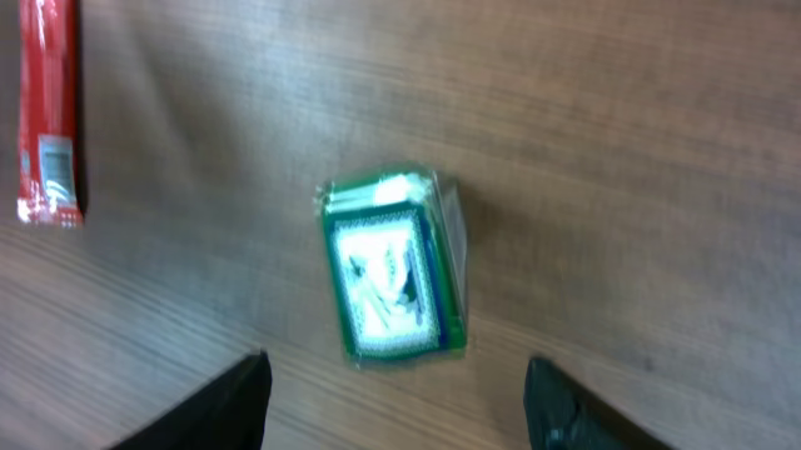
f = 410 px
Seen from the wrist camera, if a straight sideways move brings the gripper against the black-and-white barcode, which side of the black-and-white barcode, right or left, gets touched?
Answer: Right
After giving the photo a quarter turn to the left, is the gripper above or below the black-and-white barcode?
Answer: Above
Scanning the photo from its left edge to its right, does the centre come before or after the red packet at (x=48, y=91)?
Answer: After
